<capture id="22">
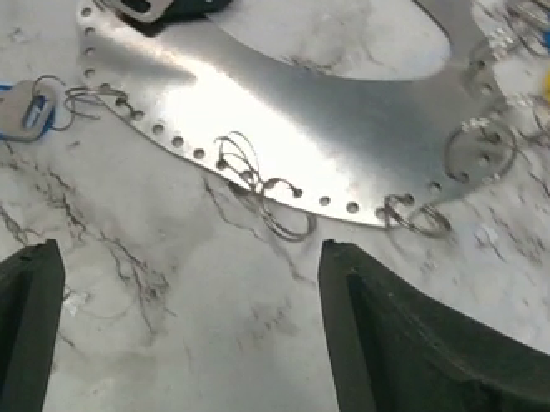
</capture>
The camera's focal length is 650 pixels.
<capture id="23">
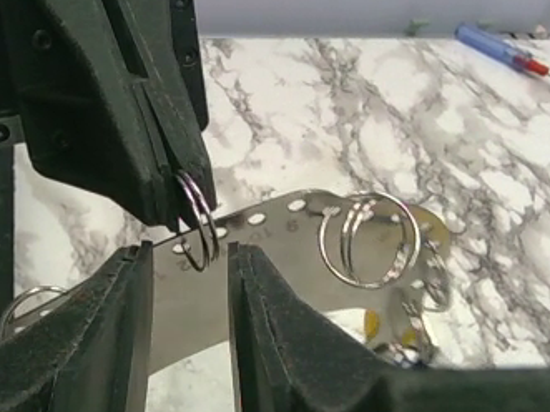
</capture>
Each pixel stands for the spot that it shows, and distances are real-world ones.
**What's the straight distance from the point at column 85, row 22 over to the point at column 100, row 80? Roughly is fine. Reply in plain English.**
The direct distance between the point at column 85, row 22 and the point at column 100, row 80 works out to 2 cm.

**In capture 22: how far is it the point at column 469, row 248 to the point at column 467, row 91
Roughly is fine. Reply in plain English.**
Between the point at column 469, row 248 and the point at column 467, row 91, the distance is 6 cm.

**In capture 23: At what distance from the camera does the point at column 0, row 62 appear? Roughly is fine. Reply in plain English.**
The distance from the camera to the point at column 0, row 62 is 20 cm.

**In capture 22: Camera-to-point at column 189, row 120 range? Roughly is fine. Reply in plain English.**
The z-distance from the camera to the point at column 189, row 120 is 24 cm.

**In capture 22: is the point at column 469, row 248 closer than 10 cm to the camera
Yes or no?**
No.

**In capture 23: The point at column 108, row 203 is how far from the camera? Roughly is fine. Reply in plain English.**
The point at column 108, row 203 is at a depth of 53 cm.

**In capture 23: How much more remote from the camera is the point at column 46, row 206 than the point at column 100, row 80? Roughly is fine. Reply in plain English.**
The offset in depth of the point at column 46, row 206 relative to the point at column 100, row 80 is 37 cm.

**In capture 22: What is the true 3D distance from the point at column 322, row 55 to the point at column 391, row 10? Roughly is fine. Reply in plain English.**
The distance from the point at column 322, row 55 to the point at column 391, row 10 is 3 cm.

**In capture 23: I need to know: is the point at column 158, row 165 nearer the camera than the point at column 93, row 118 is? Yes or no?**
Yes.

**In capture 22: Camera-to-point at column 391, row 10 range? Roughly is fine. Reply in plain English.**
As far as I can tell, the point at column 391, row 10 is 25 cm from the camera.

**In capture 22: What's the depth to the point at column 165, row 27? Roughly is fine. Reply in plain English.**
Along the camera's viewing axis, the point at column 165, row 27 is 25 cm out.

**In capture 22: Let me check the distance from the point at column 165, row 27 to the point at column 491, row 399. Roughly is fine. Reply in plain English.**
distance from the point at column 165, row 27 to the point at column 491, row 399 is roughly 22 cm

